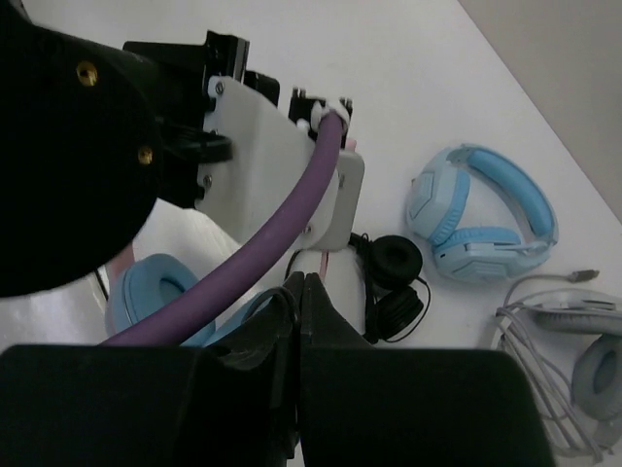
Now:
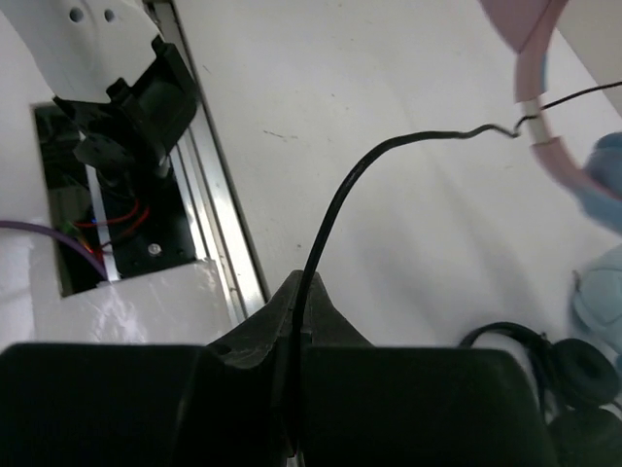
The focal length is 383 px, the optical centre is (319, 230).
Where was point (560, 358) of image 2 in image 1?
[372, 251]
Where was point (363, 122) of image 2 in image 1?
hidden
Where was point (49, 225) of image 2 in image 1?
out of view
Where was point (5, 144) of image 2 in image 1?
out of view
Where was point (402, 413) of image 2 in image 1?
on the gripper
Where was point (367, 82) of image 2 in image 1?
hidden
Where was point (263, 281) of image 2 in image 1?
hidden
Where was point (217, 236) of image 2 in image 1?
hidden
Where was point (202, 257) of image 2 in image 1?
hidden
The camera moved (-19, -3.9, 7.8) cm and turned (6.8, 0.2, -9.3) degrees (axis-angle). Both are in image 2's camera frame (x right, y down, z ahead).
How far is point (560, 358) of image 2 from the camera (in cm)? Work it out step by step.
Match in image 1: (372, 251)
Lens distortion: small
With the camera's turn undone = (372, 251) rotated by (-6.8, -0.2, 9.3) degrees = (364, 305)
Parallax in x = 364 - 560 = -196 px
Pixels from centre = 364 - 319 = 45 px
Depth = (focal length × move right - pixels from centre × move ahead) / parallax = (383 × (-19) - 45 × 7.8) / (-196) = (-7277 - 351) / (-196) = -7628 / (-196) = 38.9 cm
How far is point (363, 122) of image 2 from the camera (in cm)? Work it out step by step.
Match in image 1: hidden, so can't triangulate
Depth ≈ 49.4 cm
